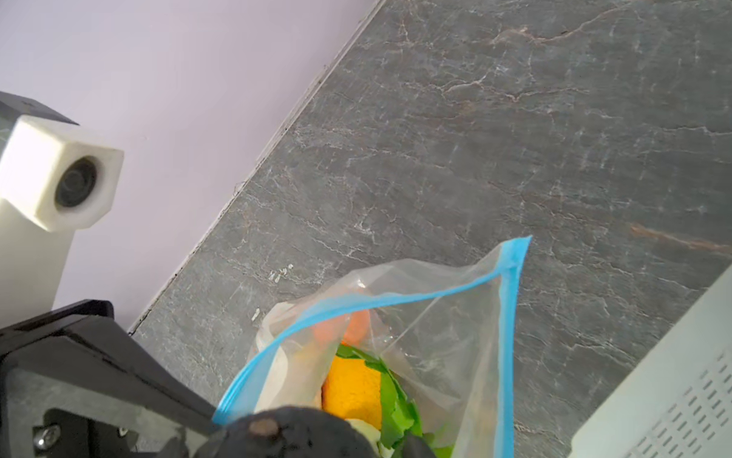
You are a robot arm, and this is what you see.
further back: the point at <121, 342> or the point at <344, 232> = The point at <344, 232>
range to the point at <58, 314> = 0.155m
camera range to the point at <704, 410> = 0.251m
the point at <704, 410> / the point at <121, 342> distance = 0.291m
